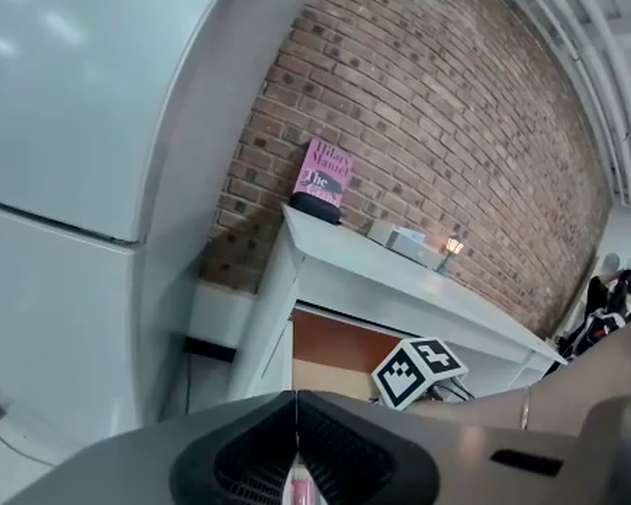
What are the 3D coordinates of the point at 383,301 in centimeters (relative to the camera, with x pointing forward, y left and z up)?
(32.2, -10.4, -7.2)

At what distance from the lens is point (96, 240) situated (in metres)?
0.155

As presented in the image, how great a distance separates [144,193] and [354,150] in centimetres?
73.6

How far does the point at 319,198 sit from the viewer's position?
0.660 metres

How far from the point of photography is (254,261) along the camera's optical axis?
0.809 m

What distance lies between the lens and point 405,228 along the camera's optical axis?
854 mm

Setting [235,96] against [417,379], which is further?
[235,96]

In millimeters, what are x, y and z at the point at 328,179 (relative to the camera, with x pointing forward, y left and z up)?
(713, -44, 239)

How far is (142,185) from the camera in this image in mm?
160

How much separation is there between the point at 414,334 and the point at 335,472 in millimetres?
348

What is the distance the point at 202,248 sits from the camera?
0.659 m

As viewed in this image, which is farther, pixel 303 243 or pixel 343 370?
pixel 343 370

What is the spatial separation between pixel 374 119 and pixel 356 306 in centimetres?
72.2

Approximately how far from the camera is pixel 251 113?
2.172ft

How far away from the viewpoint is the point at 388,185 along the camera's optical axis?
830 mm

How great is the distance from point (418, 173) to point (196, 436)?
984 millimetres

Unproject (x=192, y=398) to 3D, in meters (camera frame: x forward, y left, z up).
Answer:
(0.636, 0.463, -0.541)

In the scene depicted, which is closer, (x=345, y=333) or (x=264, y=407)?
(x=264, y=407)

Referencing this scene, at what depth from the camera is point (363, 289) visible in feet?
1.018

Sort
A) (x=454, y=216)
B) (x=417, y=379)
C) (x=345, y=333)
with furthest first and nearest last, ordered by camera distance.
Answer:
1. (x=454, y=216)
2. (x=345, y=333)
3. (x=417, y=379)

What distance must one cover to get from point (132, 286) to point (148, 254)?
4.9 cm

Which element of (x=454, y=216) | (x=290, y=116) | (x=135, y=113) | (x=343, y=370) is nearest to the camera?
(x=135, y=113)

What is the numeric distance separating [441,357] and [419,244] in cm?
57.2
